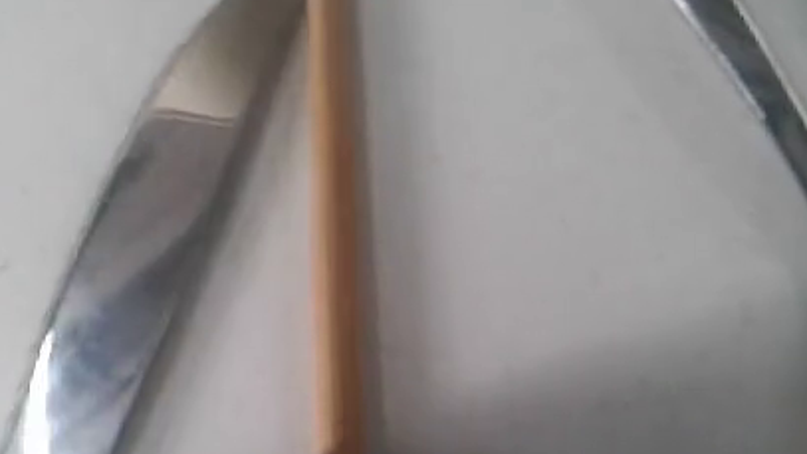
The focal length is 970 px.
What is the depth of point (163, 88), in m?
0.129
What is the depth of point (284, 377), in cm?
12.6
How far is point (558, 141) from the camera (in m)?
0.121
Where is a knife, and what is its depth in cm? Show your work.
Position in the image: (143, 244)
Opposite edges: (34, 365), (132, 407)
Span in the image = sqrt((132 - 34)^2 + (407 - 365)^2) = 107 px
Actual span: about 1.5 cm
Depth = focal length * actual span / span in the image = 970 * 1.5 / 107 = 13.6 cm
